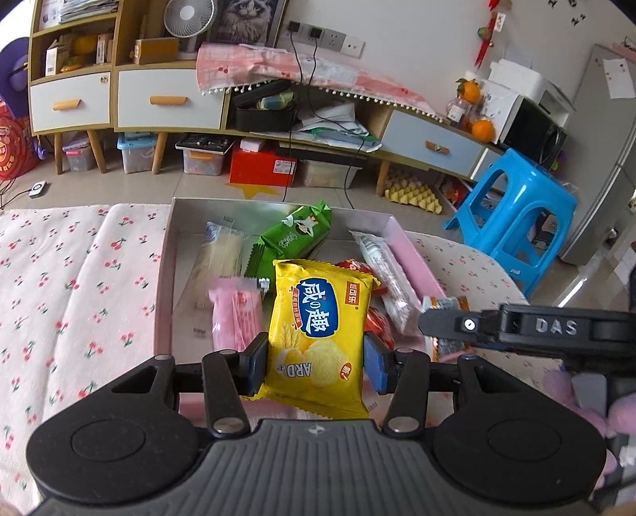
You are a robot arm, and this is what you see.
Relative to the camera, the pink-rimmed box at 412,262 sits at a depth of 31 centimetres.
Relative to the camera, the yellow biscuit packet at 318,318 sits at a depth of 14 centimetres.
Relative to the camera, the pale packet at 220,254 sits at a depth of 25 centimetres.
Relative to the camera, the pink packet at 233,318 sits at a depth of 20 centimetres.
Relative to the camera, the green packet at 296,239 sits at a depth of 25 centimetres.
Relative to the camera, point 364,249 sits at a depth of 32 centimetres.
